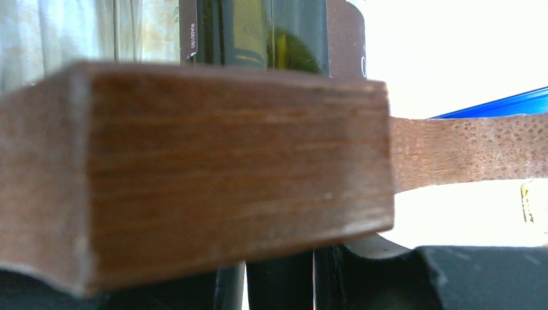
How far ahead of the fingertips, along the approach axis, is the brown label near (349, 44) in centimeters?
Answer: 1.5 cm
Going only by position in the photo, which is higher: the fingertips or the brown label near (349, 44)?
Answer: the brown label near (349, 44)
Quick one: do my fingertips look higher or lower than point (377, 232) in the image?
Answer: higher
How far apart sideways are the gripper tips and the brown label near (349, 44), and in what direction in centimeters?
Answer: 2.6 cm to the right
